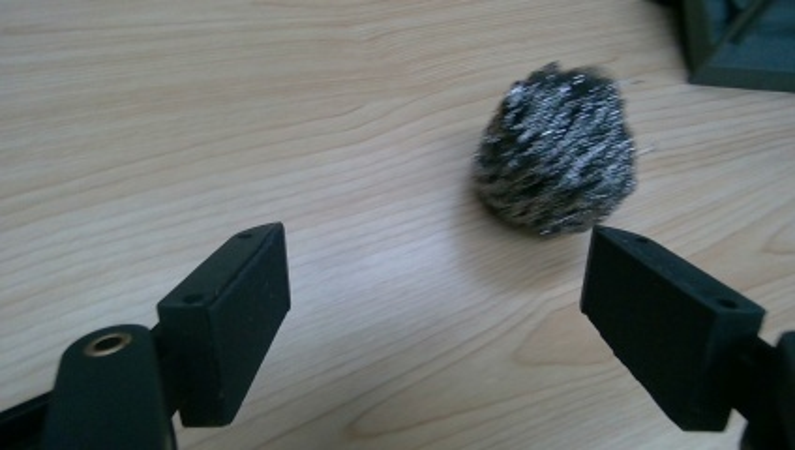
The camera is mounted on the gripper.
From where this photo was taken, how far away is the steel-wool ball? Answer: 5.4 inches
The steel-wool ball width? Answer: 2.1 inches
